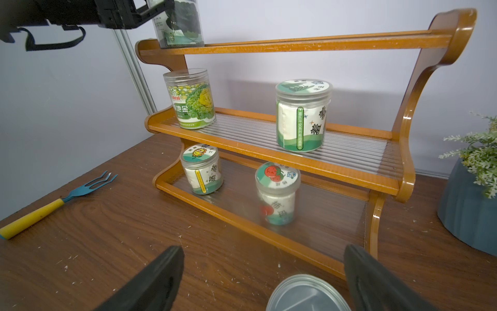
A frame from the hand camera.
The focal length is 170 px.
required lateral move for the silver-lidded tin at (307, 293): right
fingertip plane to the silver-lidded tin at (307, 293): 3cm
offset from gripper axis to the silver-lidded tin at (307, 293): 5cm right and 9cm down
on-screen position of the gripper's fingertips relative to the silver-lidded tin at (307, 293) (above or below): above
